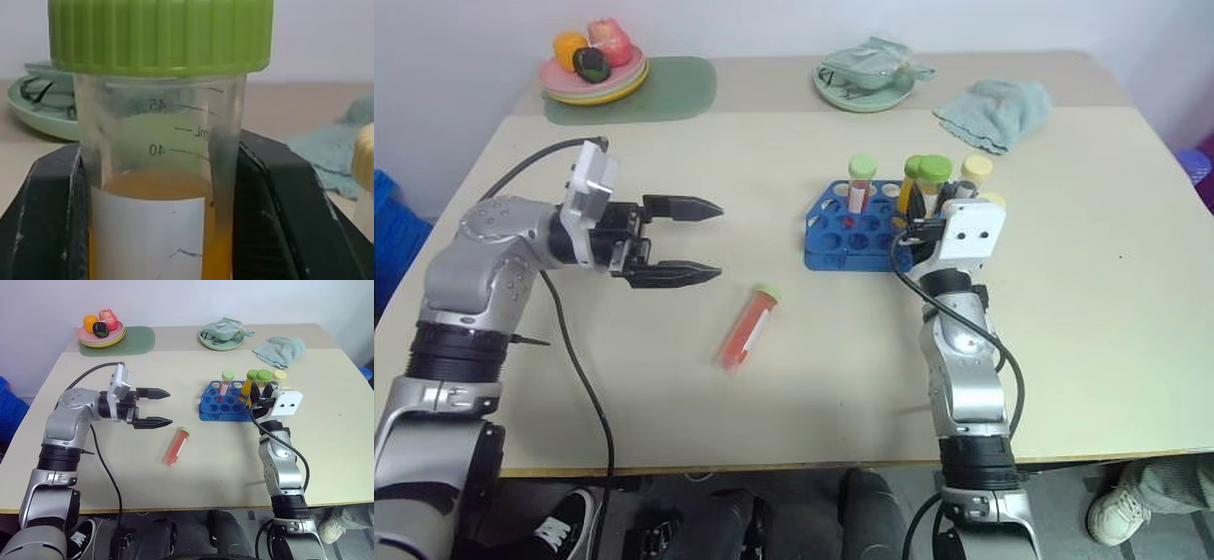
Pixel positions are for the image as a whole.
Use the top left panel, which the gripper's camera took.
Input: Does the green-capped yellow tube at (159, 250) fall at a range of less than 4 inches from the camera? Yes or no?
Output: Yes
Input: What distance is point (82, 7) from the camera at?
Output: That's 2.8 inches.
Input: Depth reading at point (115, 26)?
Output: Roughly 2.8 inches.
